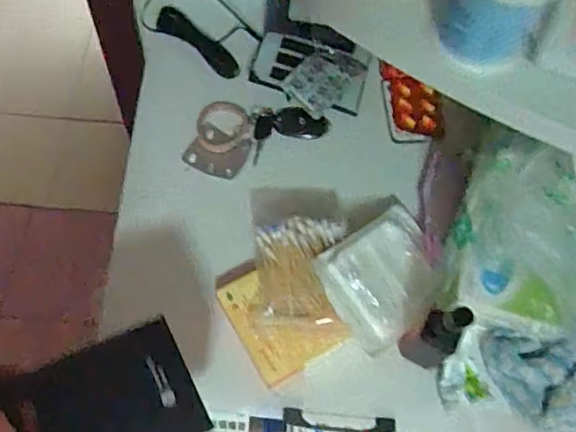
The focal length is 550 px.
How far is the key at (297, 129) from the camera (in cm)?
61.8
